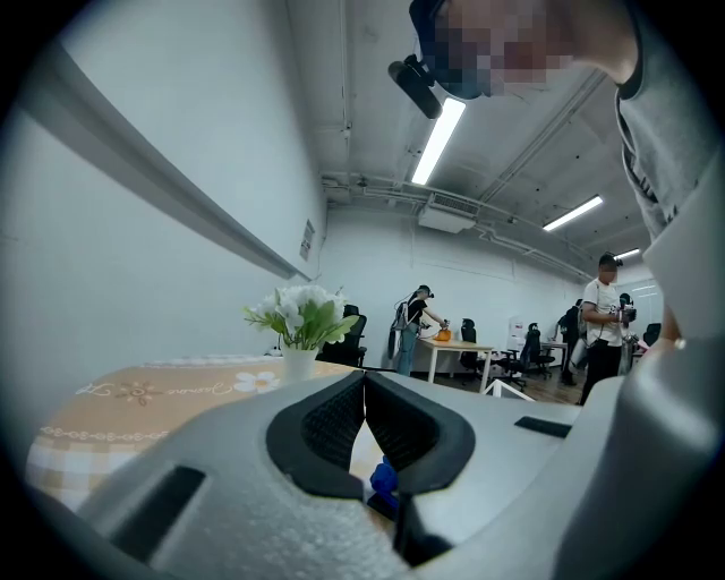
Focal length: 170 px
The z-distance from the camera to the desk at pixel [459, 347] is 188 cm.
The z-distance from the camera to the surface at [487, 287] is 305 cm.
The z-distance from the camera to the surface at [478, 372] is 256 cm.
